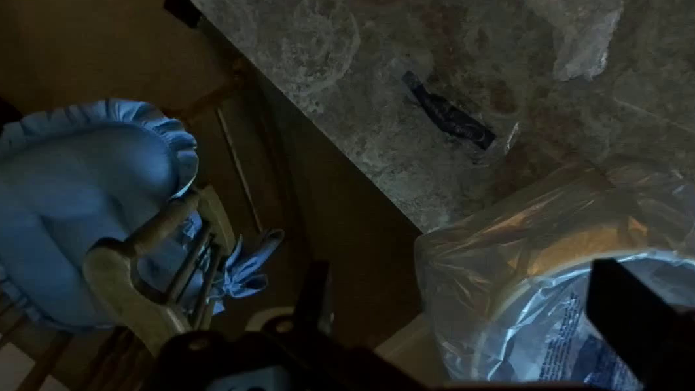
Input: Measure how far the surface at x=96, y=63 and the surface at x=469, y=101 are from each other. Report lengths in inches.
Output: 41.2 in.
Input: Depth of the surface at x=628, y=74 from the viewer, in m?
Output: 0.507 m.
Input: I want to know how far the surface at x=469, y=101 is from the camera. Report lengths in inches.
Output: 21.7 in.
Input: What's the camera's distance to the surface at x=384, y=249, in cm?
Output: 123.1 cm.
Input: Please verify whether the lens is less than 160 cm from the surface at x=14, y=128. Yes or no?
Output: Yes.
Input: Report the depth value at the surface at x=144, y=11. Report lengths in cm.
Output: 117.2 cm.
